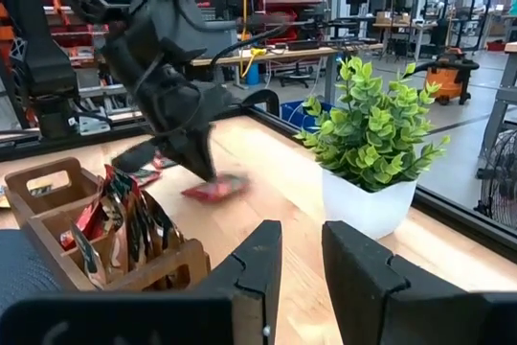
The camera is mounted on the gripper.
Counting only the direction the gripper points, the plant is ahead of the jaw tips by 144 millimeters.
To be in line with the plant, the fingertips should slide 65 millimeters to the right.
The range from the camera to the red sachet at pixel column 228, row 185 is 418 millimeters.
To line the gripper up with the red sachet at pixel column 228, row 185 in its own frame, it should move 71 millimeters to the left and 106 millimeters down.
